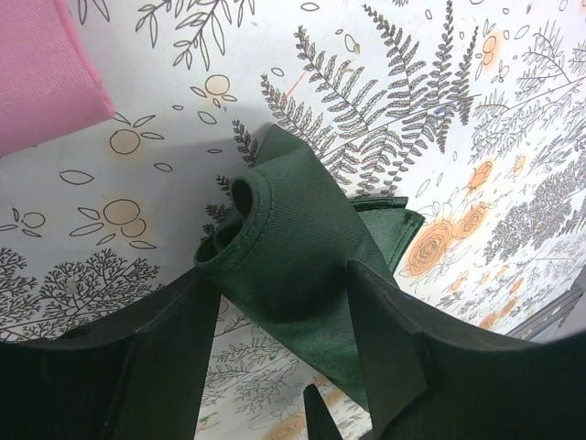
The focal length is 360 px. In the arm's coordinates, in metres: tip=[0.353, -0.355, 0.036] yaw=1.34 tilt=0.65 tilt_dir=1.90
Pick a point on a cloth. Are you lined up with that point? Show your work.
Cloth: at (279, 251)
Going straight down, the gripper lands at: (282, 266)
Gap right in the picture ≈ -0.010 m
Gap up in the picture ≈ 0.021 m
Picture right, in the arm's axes = (cos(yaw), sin(yaw)) = (cos(1.34), sin(1.34)) = (0.229, 0.973)
Picture up, in the arm's axes = (-sin(yaw), cos(yaw)) = (-0.973, 0.229)
Move = gap right × picture right + gap up × picture up = -0.010 × (0.229, 0.973) + 0.021 × (-0.973, 0.229) = (-0.023, -0.005) m
Goal = tip + move = (0.353, -0.355) + (-0.023, -0.005) = (0.330, -0.360) m
Distance to move = √((-0.023)² + (-0.005)²) = 0.024 m
Lined up (within 0.02 m)? 0.024 ≥ 0.02, so no
